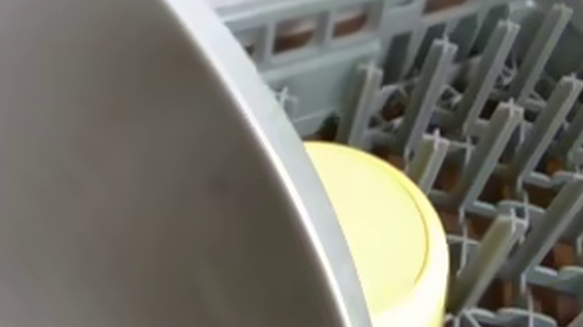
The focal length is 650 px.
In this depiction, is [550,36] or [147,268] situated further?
[550,36]

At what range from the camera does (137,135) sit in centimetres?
11.2

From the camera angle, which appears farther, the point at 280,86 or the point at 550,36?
the point at 550,36

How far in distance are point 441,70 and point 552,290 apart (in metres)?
0.148

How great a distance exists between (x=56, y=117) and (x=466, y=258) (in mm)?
271

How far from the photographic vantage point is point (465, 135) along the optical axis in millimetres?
417

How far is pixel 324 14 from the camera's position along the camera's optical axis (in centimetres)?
36.2

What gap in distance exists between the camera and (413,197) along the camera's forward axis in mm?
266

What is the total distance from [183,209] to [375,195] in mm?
159

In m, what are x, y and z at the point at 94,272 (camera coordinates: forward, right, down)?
(0.130, -0.038, 0.021)

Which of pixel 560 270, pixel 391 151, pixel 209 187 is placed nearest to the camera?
pixel 209 187

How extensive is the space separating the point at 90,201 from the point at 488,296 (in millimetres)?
272

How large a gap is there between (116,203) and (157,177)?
1.3cm

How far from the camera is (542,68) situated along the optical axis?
1.502 feet

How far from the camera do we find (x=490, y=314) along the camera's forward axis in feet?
1.072

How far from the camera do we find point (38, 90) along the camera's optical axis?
0.390ft

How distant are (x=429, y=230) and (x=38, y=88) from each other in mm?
174

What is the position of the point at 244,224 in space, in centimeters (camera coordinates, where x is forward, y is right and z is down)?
(10.5, -0.7, 1.0)

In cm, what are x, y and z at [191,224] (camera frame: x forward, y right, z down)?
(11.3, -1.7, 1.1)

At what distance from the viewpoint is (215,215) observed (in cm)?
10.9

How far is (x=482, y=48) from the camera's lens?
459 millimetres

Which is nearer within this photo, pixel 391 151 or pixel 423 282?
pixel 423 282

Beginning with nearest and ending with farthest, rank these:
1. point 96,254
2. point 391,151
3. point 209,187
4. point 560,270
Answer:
point 209,187 → point 96,254 → point 560,270 → point 391,151
